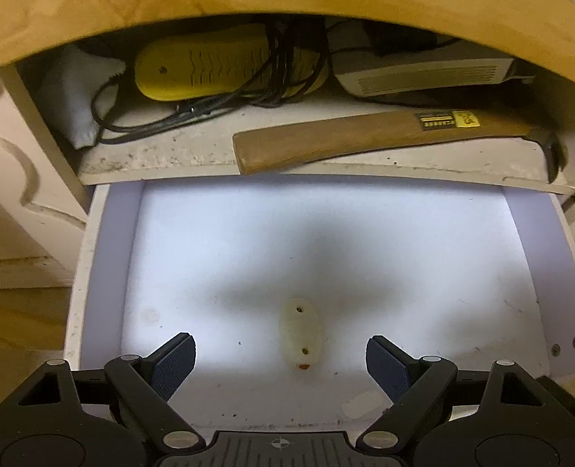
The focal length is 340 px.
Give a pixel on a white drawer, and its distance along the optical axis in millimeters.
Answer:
[109, 282], 234 millimeters

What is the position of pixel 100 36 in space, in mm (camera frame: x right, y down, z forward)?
(-141, -156, 199)

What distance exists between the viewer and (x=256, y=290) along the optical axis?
0.911ft

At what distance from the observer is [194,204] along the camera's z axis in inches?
12.37

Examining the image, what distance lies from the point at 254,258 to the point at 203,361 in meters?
0.098

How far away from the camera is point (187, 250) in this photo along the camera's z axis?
291mm

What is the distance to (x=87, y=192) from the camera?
23.7 cm

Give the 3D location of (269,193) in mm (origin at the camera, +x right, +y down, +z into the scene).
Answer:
(-18, -39, 325)

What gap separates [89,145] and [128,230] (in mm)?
87

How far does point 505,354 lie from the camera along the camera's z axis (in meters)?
0.258

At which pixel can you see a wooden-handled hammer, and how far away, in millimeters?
(372, 137), 225 millimeters

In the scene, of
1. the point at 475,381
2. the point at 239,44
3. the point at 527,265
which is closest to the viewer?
the point at 475,381

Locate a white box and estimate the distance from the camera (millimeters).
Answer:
(422,74), 241 millimeters

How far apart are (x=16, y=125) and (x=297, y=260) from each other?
244 millimetres

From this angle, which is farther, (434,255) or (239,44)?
(434,255)

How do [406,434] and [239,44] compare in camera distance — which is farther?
[239,44]

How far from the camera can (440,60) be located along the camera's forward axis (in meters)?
0.224

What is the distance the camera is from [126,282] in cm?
26.8

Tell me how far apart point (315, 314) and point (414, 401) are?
18.5cm

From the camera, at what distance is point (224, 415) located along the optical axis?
0.745 feet
